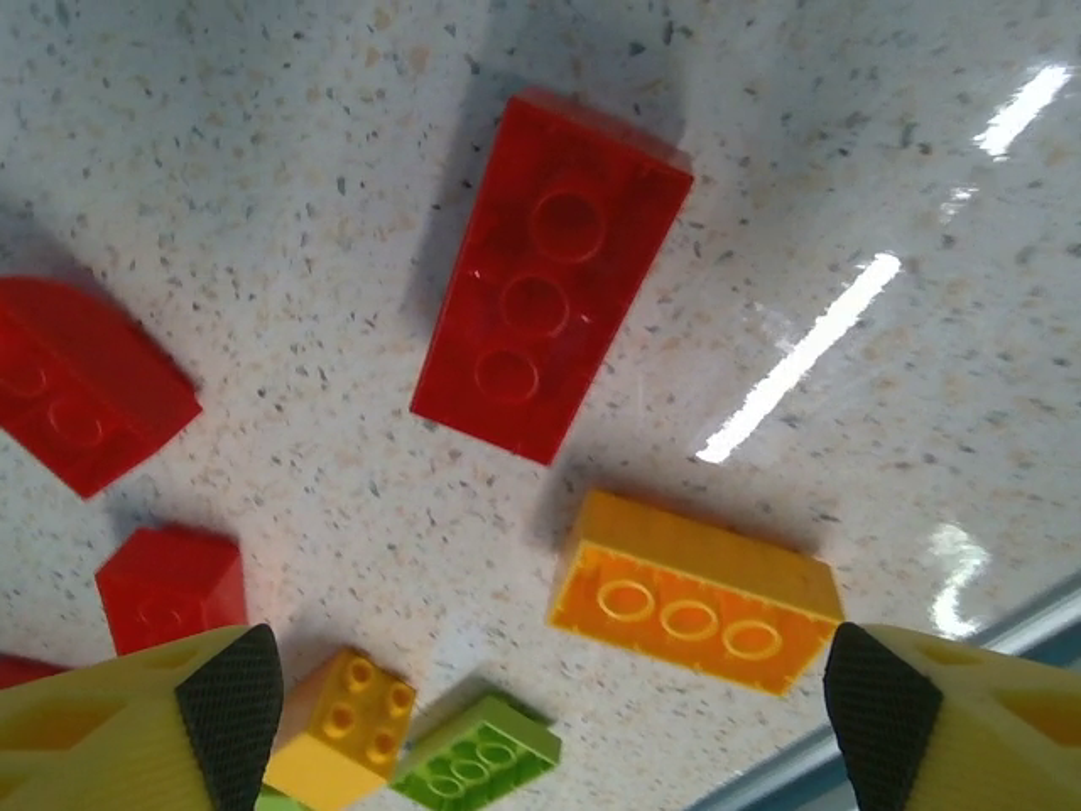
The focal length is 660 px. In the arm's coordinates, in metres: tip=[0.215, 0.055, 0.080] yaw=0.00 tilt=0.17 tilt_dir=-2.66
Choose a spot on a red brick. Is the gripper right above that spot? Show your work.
Red brick: at (549, 276)
Where the gripper would land: (597, 402)
Offset right in the picture ≈ -0.007 m
Offset up in the picture ≈ 0.038 m
Picture right, in the arm's axes = (cos(yaw), sin(yaw)) = (cos(0.00), sin(0.00)) = (1.000, 0.000)
Picture up, in the arm's axes = (-sin(yaw), cos(yaw)) = (0.000, 1.000)
Move = offset right * picture right + offset up * picture up = -0.007 * (1.000, 0.000) + 0.038 * (0.000, 1.000) = (-0.007, 0.038) m
Goal = tip + move = (0.215, 0.055) + (-0.007, 0.038) = (0.208, 0.093) m
Distance to move = sqrt((-0.007)^2 + 0.038^2) = 0.039 m
Lined up (within 0.02 m)? 0.039 >= 0.02, so no
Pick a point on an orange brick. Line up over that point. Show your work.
Orange brick: at (696, 592)
Where the gripper would land: (597, 402)
Offset right in the picture ≈ 0.026 m
Offset up in the picture ≈ -0.039 m
Picture right, in the arm's axes = (cos(yaw), sin(yaw)) = (cos(0.00), sin(0.00)) = (1.000, 0.000)
Picture up, in the arm's axes = (-sin(yaw), cos(yaw)) = (0.000, 1.000)
Move = offset right * picture right + offset up * picture up = 0.026 * (1.000, 0.000) + (-0.039) * (0.000, 1.000) = (0.026, -0.039) m
Goal = tip + move = (0.215, 0.055) + (0.026, -0.039) = (0.241, 0.016) m
Distance to move = sqrt(0.026^2 + (-0.039)^2) = 0.047 m
Lined up to begin with (within 0.02 m)? 0.047 >= 0.02, so no
